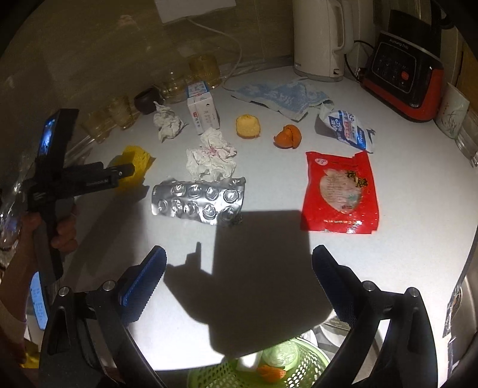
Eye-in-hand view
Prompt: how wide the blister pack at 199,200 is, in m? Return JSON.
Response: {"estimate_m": 0.050}

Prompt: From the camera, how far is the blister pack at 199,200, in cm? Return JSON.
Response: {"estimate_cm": 20.7}

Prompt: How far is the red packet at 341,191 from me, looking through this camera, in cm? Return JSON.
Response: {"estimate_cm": 18.8}

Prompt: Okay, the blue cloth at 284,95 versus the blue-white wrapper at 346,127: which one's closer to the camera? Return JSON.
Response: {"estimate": "blue-white wrapper"}

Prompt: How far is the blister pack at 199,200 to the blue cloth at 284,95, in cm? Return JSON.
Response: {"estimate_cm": 26.4}

